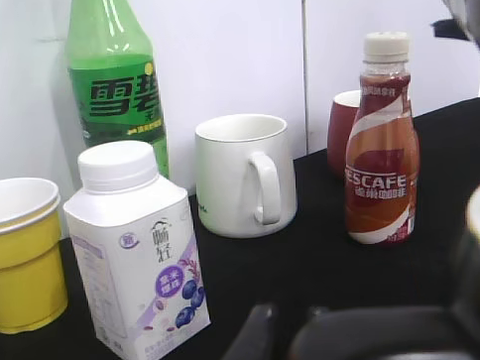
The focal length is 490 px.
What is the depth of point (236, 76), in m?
0.495
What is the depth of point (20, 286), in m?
0.295
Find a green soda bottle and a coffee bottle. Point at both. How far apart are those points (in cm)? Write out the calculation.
Green soda bottle: at (111, 78), depth ≈ 32.8 cm
Coffee bottle: at (382, 138), depth ≈ 34.9 cm
Difference in the image plane ≈ 18.9 cm
Depth difference = 34.9 - 32.8 = 2.1 cm
Straight-line distance = sqrt(difference in the image plane^2 + depth difference^2) = sqrt(18.9^2 + 2.1^2) = 19.0 cm
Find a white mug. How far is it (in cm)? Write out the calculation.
Position in the image: (245, 173)
Edge pixels: (195, 179), (294, 172)
Apparent size = sqrt((294 - 195)^2 + (179 - 172)^2) = 99 px
True size ≈ 8.4 cm
Depth = focal length * true size / apparent size = 490 * 8.4 / 99 = 41.6 cm
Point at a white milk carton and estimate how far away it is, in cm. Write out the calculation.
Position in the image: (141, 252)
Edge pixels: (110, 143), (165, 355)
Apparent size = sqrt((165 - 110)^2 + (355 - 143)^2) = 219 px
True size ≈ 12.3 cm
Depth = focal length * true size / apparent size = 490 * 12.3 / 219 = 27.5 cm
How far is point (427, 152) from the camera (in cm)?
56.7
